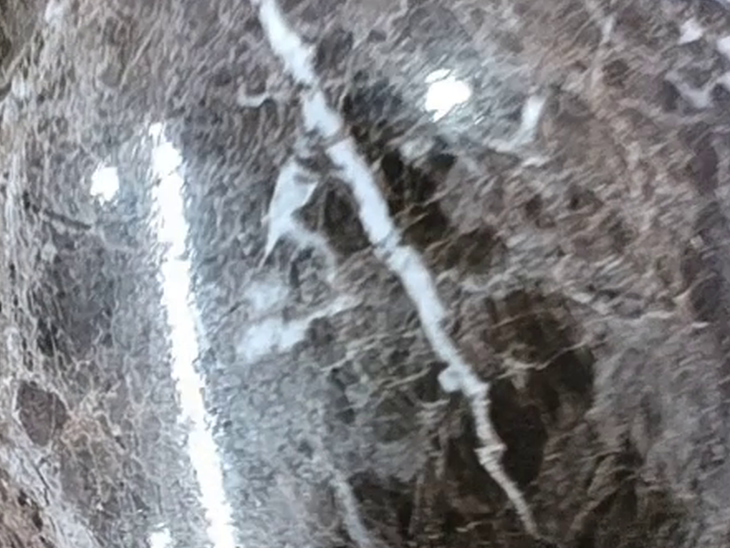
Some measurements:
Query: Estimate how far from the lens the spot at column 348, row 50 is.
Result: 12.3cm
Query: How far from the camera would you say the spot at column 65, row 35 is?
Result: 13.6cm
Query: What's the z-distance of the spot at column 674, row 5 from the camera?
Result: 11.4cm
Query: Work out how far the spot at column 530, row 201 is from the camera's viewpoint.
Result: 11.4cm
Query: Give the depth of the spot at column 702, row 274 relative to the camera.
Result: 10.7cm
